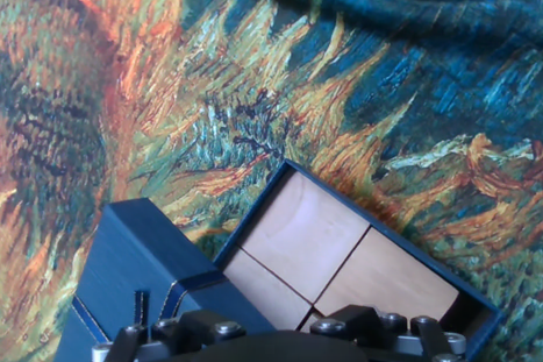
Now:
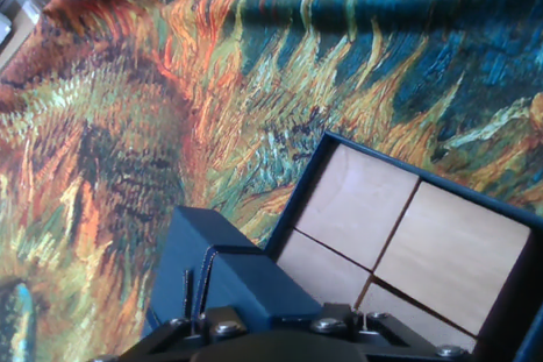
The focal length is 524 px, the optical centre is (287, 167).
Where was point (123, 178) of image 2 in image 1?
[29, 119]
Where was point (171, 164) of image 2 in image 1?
[90, 116]
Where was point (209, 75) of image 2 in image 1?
[141, 17]
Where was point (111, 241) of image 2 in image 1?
[14, 189]
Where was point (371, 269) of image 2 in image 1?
[312, 302]
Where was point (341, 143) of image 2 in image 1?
[298, 171]
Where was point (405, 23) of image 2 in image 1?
[370, 26]
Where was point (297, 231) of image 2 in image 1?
[243, 251]
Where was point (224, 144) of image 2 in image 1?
[157, 107]
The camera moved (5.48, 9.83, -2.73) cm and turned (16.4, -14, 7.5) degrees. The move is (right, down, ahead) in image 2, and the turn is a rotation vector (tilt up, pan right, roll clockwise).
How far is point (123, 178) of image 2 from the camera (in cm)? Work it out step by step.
Match in image 1: (29, 119)
Lens distortion: small
Corrected for the turn = (29, 119) rotated by (-16.4, 14, -7.5) degrees = (176, 293)
Parallax in y = 293 - 178 = 115 px
Pixels from centre = 293 - 167 = 126 px
Depth = (focal length · move down - pixels from centre · move ahead) / parallax = (524 · 9.83 - 126 · (-2.73)) / 115 = (5150.92 - (-343.98)) / 115 = 5494.9 / 115 = 47.8 cm
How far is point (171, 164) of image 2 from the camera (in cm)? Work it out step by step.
Match in image 1: (90, 116)
Lens distortion: small
Corrected for the turn = (90, 116) rotated by (-16.4, 14, -7.5) degrees = (229, 283)
Parallax in y = 283 - 164 = 119 px
Pixels from centre = 283 - 167 = 116 px
Depth = (focal length · move down - pixels from centre · move ahead) / parallax = (524 · 9.83 - 116 · (-2.73)) / 119 = (5150.92 - (-316.68)) / 119 = 5467.6 / 119 = 45.9 cm
